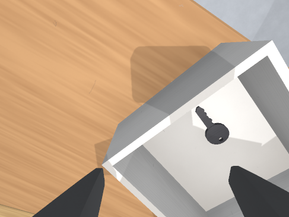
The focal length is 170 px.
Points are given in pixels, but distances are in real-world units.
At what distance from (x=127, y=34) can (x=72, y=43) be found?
0.150 ft

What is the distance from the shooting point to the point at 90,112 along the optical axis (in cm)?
15.8

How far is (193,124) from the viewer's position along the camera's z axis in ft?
0.512

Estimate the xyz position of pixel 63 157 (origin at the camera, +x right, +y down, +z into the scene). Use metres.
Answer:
(-0.085, 0.052, 0.177)

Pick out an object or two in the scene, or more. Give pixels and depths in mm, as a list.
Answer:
- key [213,128]: 153 mm
- bin [183,149]: 165 mm

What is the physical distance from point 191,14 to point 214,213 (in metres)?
0.196

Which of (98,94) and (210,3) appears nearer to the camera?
(98,94)

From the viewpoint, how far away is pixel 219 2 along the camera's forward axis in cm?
76.9

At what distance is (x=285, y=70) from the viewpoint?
0.273 ft

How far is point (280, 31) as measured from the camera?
31.64 inches

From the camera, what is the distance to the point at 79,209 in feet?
0.212

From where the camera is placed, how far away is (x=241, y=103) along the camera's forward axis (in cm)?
14.8

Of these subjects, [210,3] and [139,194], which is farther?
[210,3]

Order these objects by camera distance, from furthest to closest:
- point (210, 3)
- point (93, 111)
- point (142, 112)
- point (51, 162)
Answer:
point (210, 3)
point (51, 162)
point (93, 111)
point (142, 112)

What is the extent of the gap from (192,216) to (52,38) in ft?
0.642

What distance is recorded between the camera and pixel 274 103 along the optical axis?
11.1cm

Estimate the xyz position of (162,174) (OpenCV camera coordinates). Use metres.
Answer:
(0.017, 0.062, 0.160)

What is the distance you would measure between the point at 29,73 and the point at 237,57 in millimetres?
161
